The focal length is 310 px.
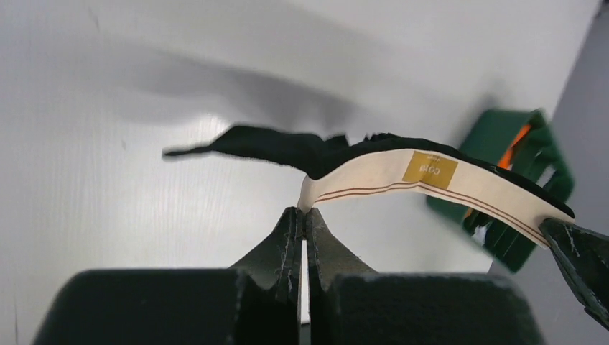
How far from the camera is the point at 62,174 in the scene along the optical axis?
0.307 m

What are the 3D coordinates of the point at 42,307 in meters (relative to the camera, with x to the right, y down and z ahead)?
(-0.285, 0.141, 0.334)

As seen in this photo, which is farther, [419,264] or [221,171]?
[419,264]

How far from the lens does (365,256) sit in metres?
0.542

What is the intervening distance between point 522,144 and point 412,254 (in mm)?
279

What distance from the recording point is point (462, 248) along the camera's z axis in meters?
0.675

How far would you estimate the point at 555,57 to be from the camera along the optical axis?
0.625 m

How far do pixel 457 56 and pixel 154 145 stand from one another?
1.515ft

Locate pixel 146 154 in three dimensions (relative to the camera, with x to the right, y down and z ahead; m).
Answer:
(-0.173, -0.024, 0.335)

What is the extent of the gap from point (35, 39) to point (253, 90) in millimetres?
199

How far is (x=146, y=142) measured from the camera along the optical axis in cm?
33.2

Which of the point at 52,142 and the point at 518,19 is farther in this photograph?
the point at 518,19

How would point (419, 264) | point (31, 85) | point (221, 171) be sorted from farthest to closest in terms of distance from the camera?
point (419, 264) > point (221, 171) > point (31, 85)

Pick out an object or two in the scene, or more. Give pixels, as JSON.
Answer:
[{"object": "underwear", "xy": [401, 168]}]

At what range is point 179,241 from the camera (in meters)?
0.377

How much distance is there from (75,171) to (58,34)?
0.127 metres

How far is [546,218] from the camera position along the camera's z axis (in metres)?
0.267

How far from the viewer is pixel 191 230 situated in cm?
37.9
